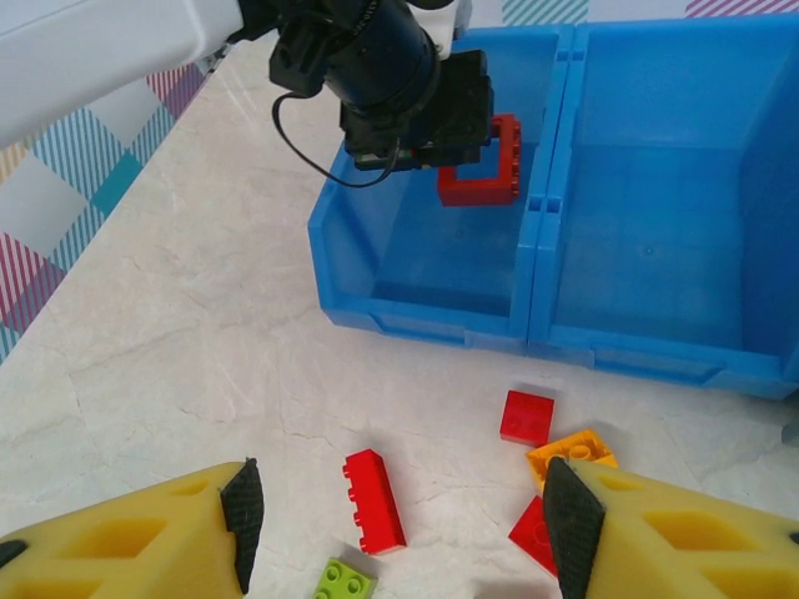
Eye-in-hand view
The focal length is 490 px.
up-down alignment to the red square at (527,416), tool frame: 145 millimeters down
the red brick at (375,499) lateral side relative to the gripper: left
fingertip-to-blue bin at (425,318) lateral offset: 19 millimeters right
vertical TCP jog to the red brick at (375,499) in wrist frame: 184 millimeters down
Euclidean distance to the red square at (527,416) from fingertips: 260 millimeters
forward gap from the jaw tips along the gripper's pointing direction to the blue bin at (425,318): 235 millimeters
